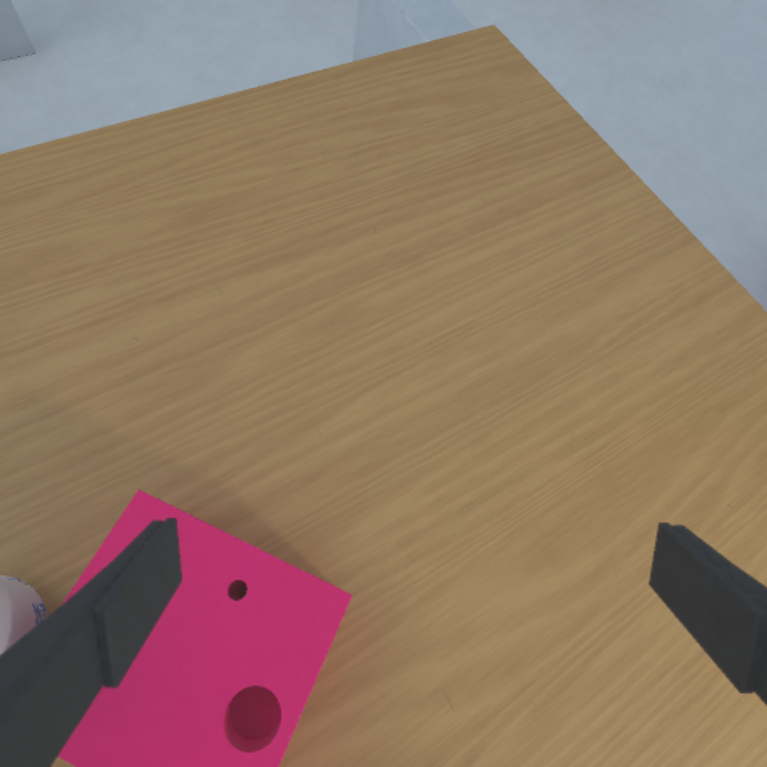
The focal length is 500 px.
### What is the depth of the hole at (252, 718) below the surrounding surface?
about 2.3 cm

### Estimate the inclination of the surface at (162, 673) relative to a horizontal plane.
about 0 deg

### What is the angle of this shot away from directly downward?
about 25 deg

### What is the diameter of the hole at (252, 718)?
about 2.6 cm

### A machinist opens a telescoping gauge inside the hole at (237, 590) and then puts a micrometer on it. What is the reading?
about 1.0 cm

